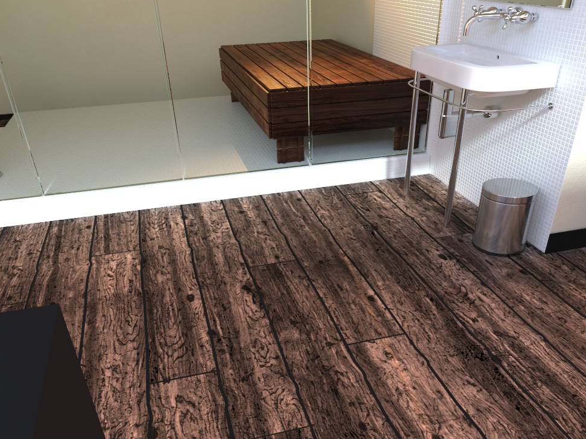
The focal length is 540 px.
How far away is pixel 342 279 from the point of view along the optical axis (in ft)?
6.97

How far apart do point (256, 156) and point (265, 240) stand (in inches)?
23.1

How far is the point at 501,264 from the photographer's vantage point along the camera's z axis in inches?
86.4

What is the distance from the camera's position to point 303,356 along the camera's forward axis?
5.64ft

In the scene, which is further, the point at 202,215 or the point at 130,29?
the point at 202,215

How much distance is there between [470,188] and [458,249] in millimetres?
557

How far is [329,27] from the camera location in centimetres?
264

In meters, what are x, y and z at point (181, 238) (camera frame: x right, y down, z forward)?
(-0.51, 0.09, 2.48)

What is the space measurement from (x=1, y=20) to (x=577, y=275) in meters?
2.56

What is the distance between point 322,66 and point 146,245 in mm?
1225

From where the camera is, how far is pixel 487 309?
1.92 meters

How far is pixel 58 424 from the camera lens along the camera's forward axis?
54cm

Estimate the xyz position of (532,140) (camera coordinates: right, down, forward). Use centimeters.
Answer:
(100, -33, 224)

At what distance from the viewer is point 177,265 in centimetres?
226

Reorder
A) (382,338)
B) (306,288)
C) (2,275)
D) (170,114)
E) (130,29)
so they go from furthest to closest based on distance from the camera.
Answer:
(170,114), (130,29), (2,275), (306,288), (382,338)

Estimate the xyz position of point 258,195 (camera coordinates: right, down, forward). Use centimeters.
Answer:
(-19, -13, 291)

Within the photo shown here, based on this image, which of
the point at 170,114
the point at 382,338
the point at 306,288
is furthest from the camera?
the point at 170,114

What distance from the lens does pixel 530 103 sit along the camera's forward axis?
7.29ft

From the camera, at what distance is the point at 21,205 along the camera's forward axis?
2611mm

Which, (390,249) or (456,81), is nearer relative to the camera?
(456,81)

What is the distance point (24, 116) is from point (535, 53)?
221 centimetres

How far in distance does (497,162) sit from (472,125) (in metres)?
0.26

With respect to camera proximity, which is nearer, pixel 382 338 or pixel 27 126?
pixel 382 338
